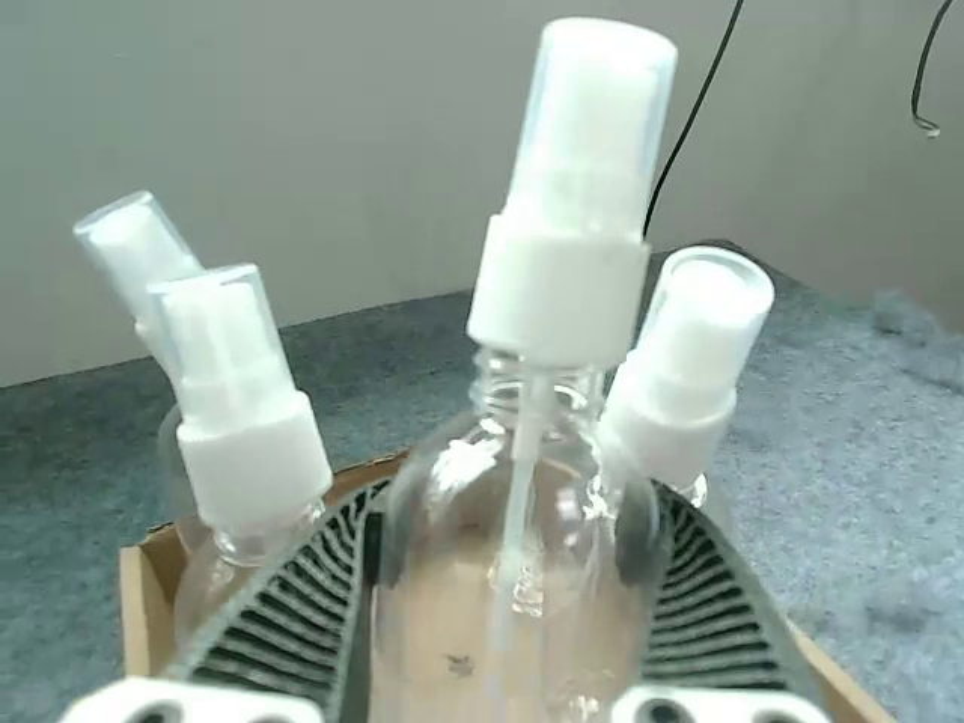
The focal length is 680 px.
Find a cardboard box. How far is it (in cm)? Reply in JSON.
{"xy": [152, 565], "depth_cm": 21.3}
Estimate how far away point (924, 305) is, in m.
0.75
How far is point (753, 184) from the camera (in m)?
0.55
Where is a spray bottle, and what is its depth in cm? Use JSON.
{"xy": [249, 437], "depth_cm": 11.2}
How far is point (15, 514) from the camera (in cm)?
28.1
